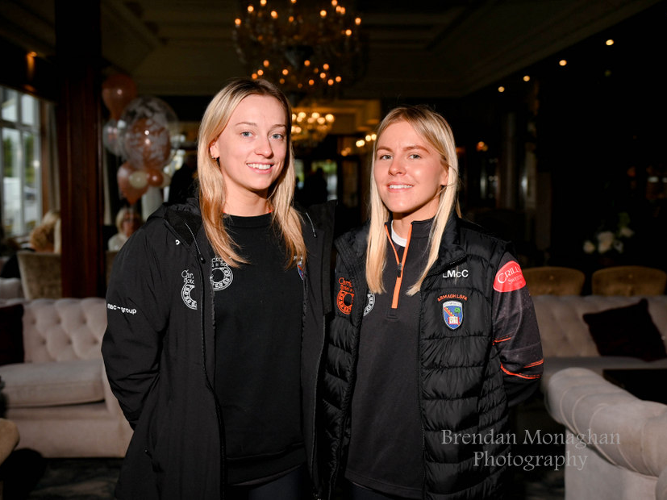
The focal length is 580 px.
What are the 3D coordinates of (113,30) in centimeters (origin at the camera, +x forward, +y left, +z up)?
(857, 326, 325)

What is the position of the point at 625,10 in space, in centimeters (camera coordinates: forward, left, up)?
(591, -297, 243)

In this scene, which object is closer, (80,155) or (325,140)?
(80,155)

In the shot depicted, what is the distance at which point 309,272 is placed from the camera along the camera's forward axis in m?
1.62

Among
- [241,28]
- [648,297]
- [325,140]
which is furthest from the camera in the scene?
[325,140]

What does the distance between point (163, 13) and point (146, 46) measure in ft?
5.79

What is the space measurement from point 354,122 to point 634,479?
14.4 meters

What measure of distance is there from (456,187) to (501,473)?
81 cm

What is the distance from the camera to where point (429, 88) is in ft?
38.1

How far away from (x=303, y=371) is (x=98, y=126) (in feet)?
12.5

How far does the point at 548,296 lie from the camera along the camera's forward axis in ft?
13.3

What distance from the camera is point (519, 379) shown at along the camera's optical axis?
1.64 metres

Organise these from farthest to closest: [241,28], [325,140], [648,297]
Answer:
[325,140], [241,28], [648,297]

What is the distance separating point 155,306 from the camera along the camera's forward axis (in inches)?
57.0

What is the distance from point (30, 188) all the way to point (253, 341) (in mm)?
9721

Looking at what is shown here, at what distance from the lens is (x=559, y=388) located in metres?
2.22

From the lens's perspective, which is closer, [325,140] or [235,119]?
[235,119]

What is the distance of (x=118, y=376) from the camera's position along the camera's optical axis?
4.84ft

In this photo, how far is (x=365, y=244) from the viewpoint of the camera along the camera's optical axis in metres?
1.74

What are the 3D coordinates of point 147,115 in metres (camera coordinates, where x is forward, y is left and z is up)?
(5.26, 1.68, 1.22)

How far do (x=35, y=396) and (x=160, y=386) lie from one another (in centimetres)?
225

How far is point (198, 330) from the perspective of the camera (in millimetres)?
1425
